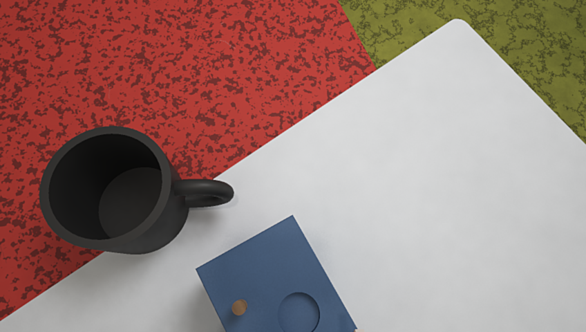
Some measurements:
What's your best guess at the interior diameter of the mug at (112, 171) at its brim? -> 0.061 m
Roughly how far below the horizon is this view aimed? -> 72 degrees
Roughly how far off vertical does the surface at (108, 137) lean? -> 1 degree
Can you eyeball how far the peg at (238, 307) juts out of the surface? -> 0.016 m
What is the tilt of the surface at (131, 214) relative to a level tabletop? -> 0 degrees
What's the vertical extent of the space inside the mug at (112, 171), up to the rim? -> 0.062 m
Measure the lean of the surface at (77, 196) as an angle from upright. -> 2 degrees
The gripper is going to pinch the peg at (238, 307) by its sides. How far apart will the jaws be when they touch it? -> 0.007 m
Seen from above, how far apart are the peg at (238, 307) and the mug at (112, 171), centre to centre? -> 0.100 m
